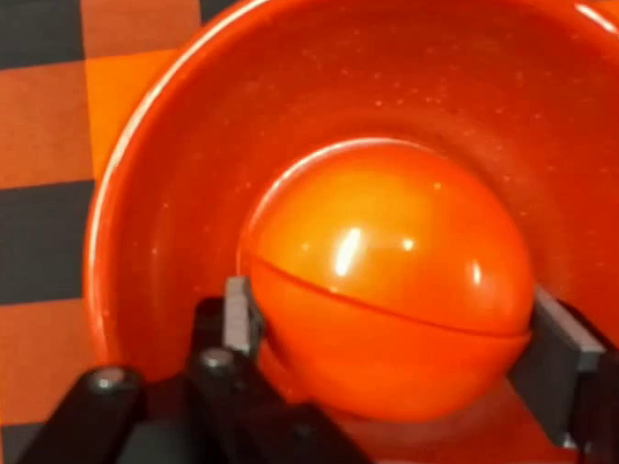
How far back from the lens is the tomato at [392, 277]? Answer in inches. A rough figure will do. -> approximately 6 inches
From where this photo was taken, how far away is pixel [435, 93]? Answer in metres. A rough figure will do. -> approximately 0.20 metres
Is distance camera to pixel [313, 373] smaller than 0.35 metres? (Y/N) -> Y
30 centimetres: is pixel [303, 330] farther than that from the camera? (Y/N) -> N
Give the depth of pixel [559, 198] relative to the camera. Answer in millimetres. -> approximately 202 millimetres
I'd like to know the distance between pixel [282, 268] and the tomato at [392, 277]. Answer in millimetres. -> approximately 24 millimetres
